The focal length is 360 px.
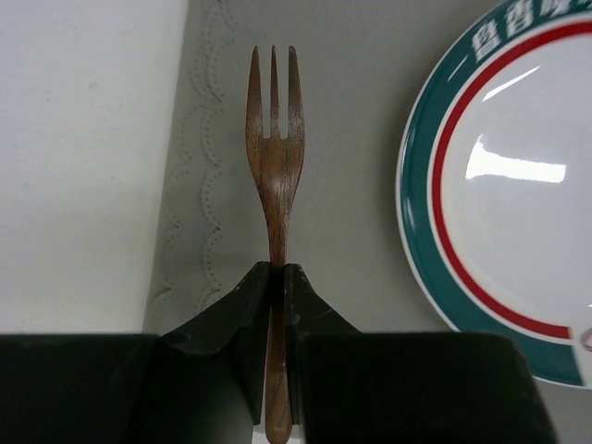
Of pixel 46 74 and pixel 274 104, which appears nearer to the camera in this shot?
pixel 274 104

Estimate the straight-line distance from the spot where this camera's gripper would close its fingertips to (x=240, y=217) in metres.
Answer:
0.059

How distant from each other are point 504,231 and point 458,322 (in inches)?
2.16

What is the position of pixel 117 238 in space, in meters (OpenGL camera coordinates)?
(-0.110, -0.007, -0.218)

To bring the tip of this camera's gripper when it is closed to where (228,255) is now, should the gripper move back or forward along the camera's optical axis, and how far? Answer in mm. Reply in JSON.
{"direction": "forward", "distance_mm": 50}

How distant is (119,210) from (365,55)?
16.5 cm

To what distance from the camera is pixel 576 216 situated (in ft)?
0.616

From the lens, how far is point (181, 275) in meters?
0.199

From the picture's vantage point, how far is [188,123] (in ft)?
0.621

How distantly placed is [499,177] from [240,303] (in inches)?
6.29

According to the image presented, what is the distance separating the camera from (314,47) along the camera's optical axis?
0.610ft

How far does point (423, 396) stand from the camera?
3.0cm

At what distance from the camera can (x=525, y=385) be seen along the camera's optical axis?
0.100 feet

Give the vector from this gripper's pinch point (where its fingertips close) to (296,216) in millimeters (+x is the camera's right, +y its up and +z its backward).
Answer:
(5, 22, -48)

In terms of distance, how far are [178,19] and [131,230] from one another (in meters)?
0.124

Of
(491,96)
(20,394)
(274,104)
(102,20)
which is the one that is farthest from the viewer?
(102,20)

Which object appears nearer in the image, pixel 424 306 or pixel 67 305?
pixel 424 306

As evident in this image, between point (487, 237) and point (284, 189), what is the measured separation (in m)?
0.119

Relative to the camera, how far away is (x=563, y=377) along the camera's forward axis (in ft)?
0.589

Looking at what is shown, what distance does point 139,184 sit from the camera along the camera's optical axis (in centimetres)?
21.3

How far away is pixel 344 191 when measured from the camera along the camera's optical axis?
195mm

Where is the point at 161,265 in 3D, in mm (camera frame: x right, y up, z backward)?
(-75, -21, -198)

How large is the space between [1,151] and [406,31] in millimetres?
244

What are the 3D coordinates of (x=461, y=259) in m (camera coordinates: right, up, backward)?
(0.086, -0.017, -0.191)

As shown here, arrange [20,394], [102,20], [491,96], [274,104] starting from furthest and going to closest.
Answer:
1. [102,20]
2. [491,96]
3. [274,104]
4. [20,394]

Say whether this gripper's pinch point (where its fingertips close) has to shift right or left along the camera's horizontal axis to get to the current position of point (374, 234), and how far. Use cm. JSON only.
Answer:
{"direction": "right", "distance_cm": 4.7}

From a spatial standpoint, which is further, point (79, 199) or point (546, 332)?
point (79, 199)
